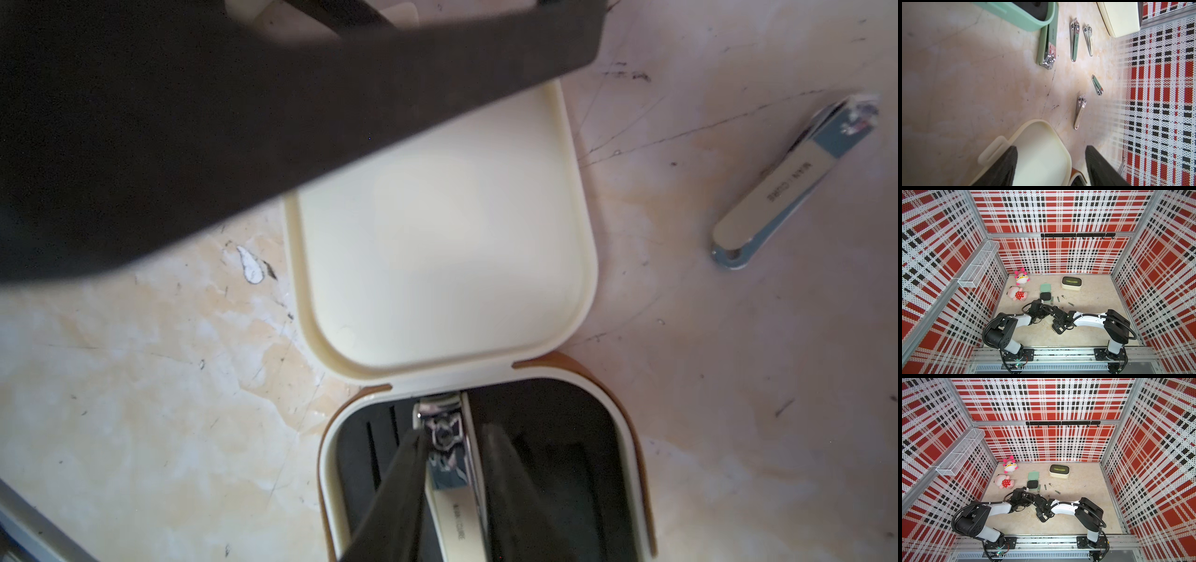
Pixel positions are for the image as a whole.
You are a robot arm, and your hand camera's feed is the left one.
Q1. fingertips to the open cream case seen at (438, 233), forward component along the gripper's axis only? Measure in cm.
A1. Approximately 4.9 cm.

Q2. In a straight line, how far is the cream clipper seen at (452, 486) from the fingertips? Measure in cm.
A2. It measures 1.0 cm.

